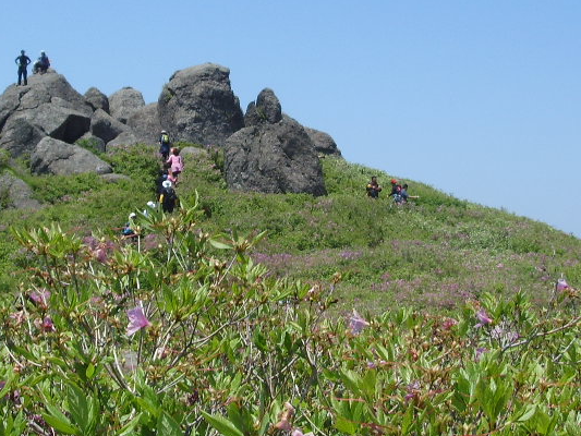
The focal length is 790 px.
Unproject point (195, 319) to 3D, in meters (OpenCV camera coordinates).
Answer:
(-0.44, 0.47, 3.68)

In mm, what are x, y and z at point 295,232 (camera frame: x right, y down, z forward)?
(128, 380, 21424)

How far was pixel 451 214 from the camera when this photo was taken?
85.5ft

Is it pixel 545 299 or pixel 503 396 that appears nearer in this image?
pixel 503 396

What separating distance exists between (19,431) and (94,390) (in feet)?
0.92

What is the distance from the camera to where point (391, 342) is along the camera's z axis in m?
4.01

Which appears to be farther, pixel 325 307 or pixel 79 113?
pixel 79 113

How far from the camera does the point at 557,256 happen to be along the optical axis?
839 inches

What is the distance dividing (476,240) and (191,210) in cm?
2001

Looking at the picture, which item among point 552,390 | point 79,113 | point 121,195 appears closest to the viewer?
point 552,390

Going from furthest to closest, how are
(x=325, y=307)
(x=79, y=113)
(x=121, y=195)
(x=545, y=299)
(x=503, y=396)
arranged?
(x=79, y=113), (x=121, y=195), (x=545, y=299), (x=325, y=307), (x=503, y=396)

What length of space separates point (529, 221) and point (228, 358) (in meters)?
23.8

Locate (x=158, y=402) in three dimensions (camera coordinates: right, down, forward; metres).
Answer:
(-0.44, 0.62, 2.68)

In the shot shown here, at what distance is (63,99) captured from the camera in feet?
106

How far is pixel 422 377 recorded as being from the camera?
2.92 meters

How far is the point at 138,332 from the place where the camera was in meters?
3.38

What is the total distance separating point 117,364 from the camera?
9.08 ft

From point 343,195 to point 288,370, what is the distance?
22421 mm

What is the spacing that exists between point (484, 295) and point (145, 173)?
72.9 feet

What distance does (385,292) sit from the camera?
52.9ft

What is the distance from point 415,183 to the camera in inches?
1282

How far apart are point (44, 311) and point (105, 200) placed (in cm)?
1994

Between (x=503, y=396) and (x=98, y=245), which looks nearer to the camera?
(x=503, y=396)
